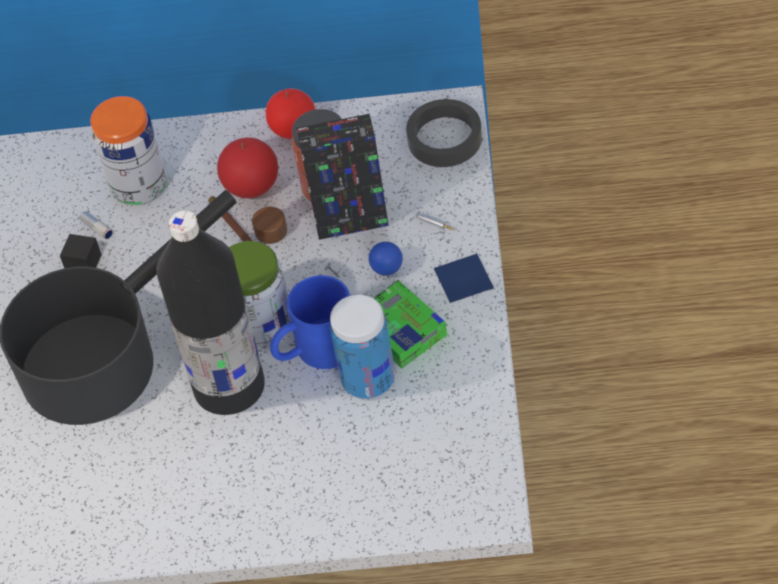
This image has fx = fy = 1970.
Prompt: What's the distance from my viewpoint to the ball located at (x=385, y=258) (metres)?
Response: 2.43

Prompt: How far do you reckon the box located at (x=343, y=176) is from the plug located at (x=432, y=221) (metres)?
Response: 0.15

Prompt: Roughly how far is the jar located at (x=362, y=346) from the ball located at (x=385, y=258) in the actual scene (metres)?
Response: 0.20

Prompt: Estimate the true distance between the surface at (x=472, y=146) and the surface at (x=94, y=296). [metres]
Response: 0.52

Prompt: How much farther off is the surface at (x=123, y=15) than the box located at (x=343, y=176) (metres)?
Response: 0.48

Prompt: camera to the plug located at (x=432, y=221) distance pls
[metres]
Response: 2.50

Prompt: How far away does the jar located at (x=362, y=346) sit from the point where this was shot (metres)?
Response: 2.26

